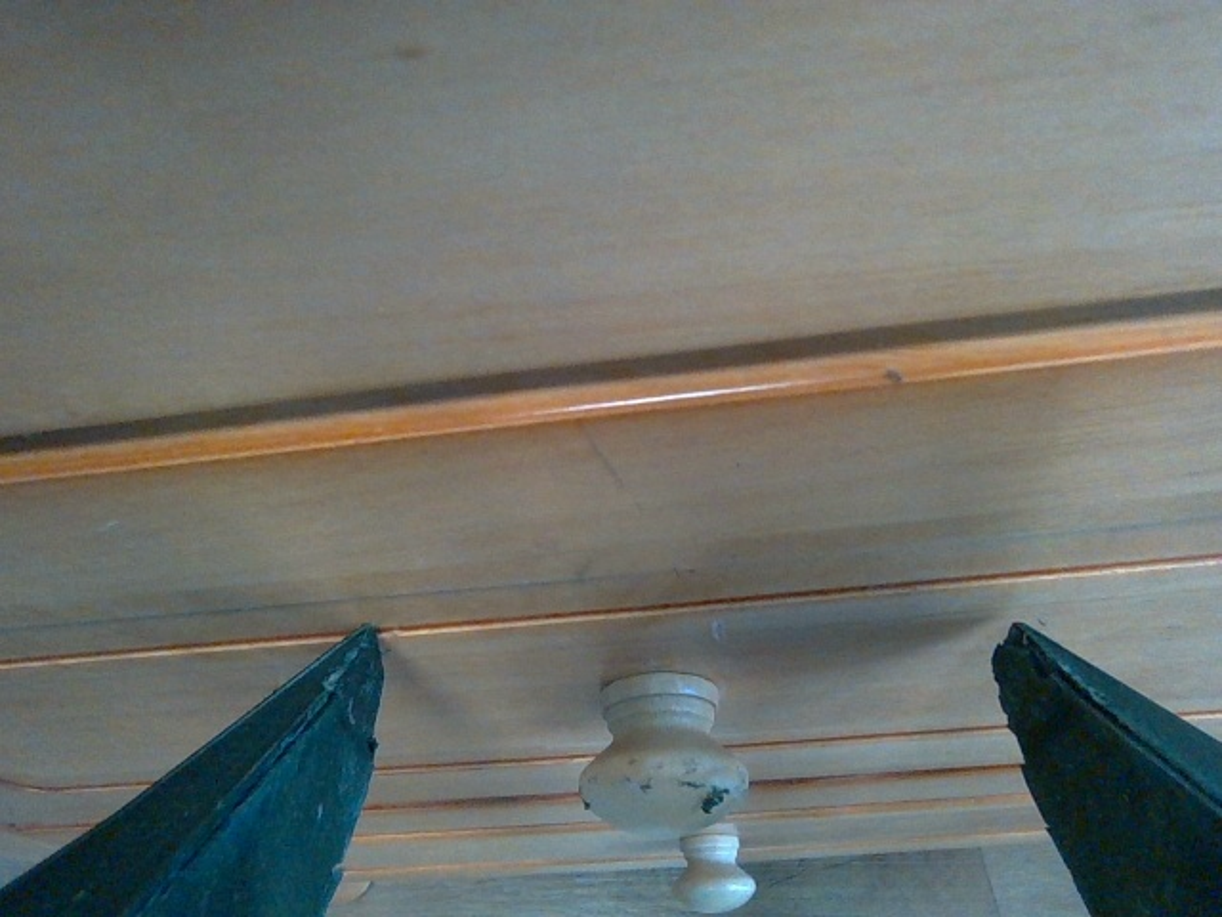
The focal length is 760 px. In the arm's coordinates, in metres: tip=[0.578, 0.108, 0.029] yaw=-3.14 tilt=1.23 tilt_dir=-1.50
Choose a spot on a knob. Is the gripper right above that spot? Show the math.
Knob: pixel (659, 751)
Going straight down, the gripper lands at: (672, 638)
Error right in the picture ~ -0.004 m
Error up in the picture ~ -0.010 m
Picture right, in the arm's axes = (cos(yaw), sin(yaw)) = (cos(-3.14), sin(-3.14)) = (-1.000, -0.002)
Picture up, in the arm's axes = (-sin(yaw), cos(yaw)) = (0.002, -1.000)
Move = error right * picture right + error up * picture up = -0.004 * (-1.000, -0.002) + (-0.010) * (0.002, -1.000) = (0.004, 0.010) m
New position = tip + move = (0.578, 0.108) + (0.004, 0.010) = (0.582, 0.118) m
Distance to move = sqrt(0.004**2 + 0.010**2) = 0.011 m
Lined up (within 0.02 m)? 0.011 < 0.02, so yes
